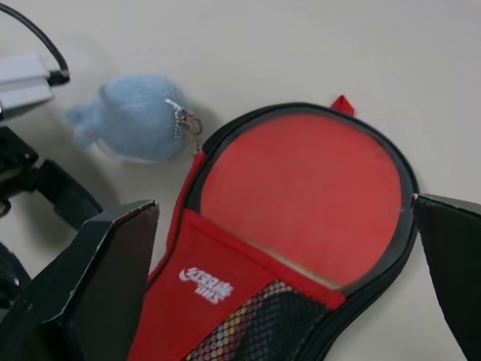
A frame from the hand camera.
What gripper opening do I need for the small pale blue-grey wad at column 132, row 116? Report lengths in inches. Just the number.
3.1
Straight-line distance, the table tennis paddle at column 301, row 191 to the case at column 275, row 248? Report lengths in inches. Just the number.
2.0
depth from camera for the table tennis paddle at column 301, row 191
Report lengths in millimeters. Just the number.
297
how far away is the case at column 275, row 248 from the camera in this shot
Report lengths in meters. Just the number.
0.271
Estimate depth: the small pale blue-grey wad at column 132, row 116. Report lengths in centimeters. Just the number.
29.1
